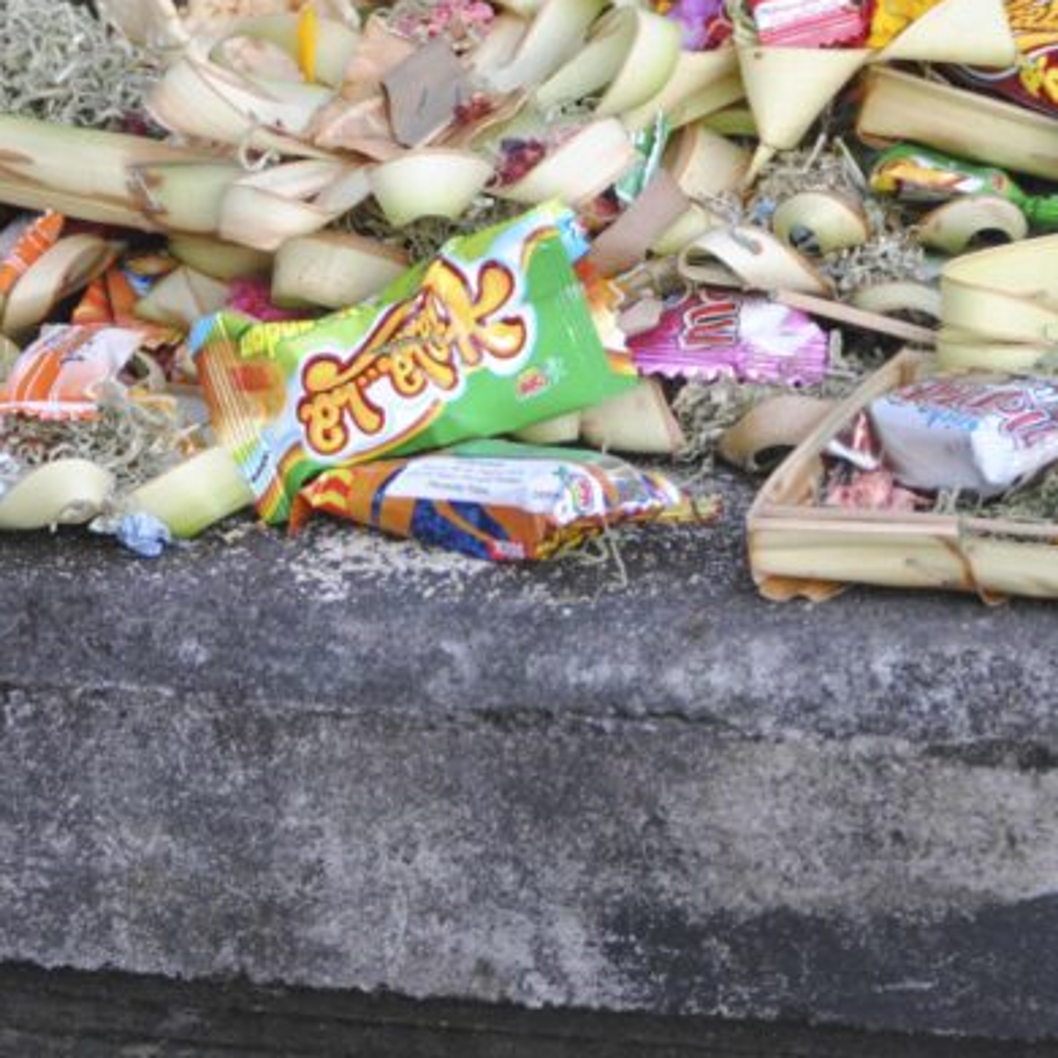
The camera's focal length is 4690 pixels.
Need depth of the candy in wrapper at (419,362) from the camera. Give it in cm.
118.3cm

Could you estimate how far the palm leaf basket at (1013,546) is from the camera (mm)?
1116mm

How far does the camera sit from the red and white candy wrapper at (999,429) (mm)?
1140mm

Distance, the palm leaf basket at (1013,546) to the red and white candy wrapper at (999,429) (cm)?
3.5cm

